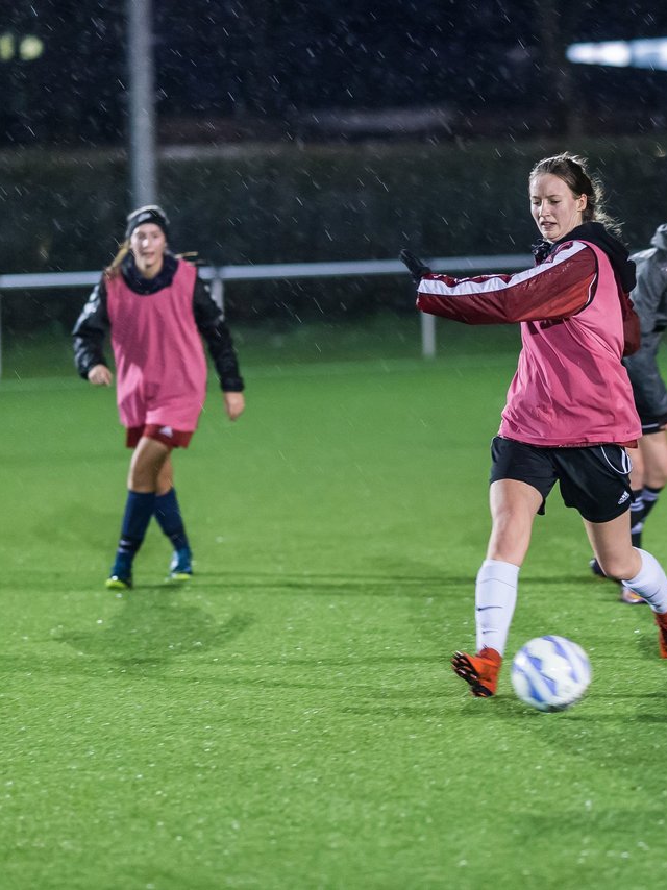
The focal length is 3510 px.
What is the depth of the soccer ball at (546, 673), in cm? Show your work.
Edges: (510, 673), (592, 673)
Real size ≈ 24.8 cm
Size in pixels = 592 - 510 = 82 px
Depth = focal length · real size / size in pixels = 3510 · 24.8 / 82 = 1061.6 cm
